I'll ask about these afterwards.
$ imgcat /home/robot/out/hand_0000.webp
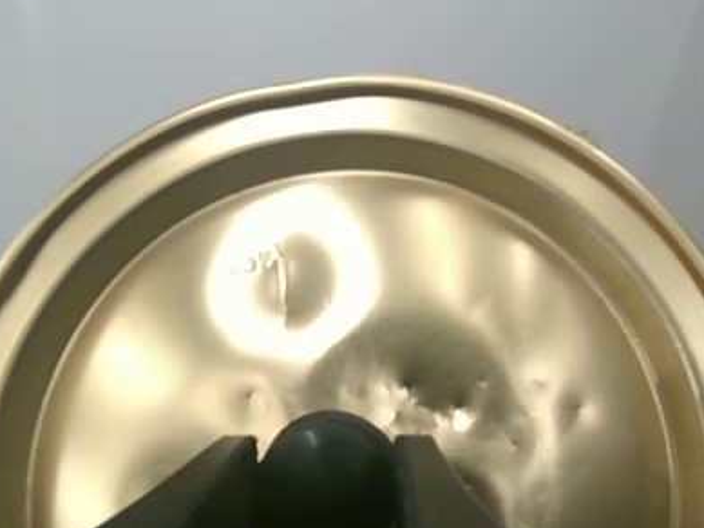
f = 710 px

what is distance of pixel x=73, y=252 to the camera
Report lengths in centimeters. Around 15.2 centimetres
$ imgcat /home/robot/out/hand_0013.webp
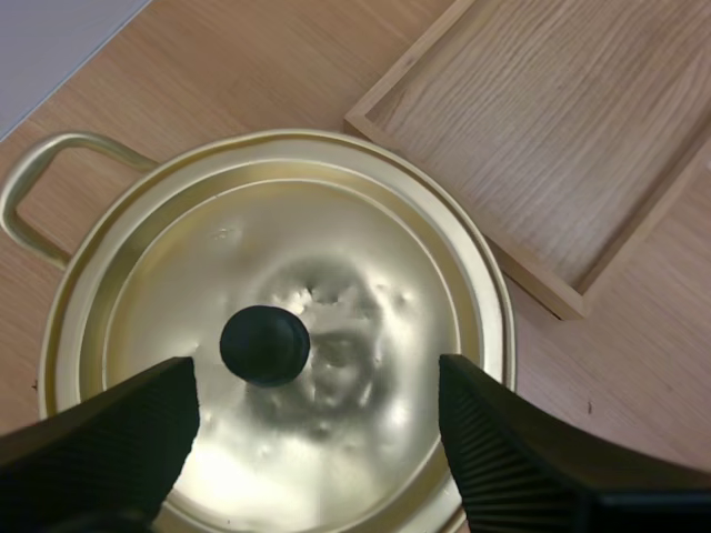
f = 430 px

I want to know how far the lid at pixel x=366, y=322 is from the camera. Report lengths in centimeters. Around 15.9 centimetres
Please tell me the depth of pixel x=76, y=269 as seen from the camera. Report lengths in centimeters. Around 15.8 centimetres
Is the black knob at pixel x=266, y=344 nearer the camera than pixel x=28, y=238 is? Yes
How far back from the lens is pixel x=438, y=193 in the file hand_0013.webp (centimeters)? Around 16.4 centimetres
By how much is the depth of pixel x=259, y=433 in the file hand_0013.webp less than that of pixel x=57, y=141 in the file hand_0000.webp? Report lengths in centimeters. 32.4 centimetres
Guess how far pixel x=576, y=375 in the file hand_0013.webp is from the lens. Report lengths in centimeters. Around 23.0 centimetres
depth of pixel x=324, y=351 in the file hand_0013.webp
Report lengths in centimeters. Around 15.7 centimetres
